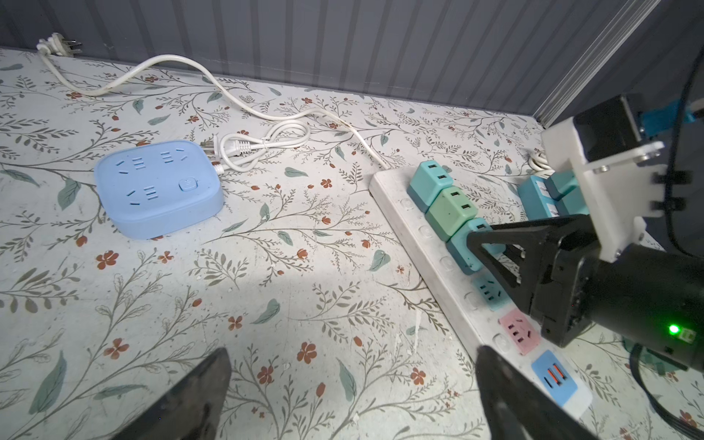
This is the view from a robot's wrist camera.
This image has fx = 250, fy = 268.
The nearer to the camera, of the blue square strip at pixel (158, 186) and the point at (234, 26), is the blue square strip at pixel (158, 186).
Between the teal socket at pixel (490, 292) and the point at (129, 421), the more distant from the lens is the teal socket at pixel (490, 292).
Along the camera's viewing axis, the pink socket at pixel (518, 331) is 10 inches out.
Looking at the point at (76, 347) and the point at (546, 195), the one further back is the point at (546, 195).
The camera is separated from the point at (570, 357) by 11 inches.
